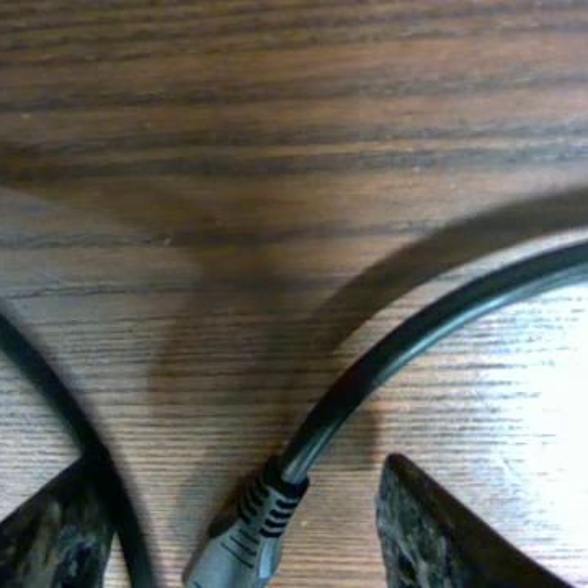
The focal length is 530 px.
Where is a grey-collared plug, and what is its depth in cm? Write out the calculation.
Pixel: (239, 556)
Edge pixels: (219, 516), (279, 548)
Apparent span = sqrt((279 - 219)**2 + (548 - 516)**2) = 68 px
Real span ~ 1.4 cm
Distance from the camera = focal length * real span / apparent span = 530 * 1.4 / 68 = 10.9 cm
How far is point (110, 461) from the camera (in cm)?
9.8
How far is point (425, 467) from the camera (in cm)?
10.0
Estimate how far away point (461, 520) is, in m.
0.068
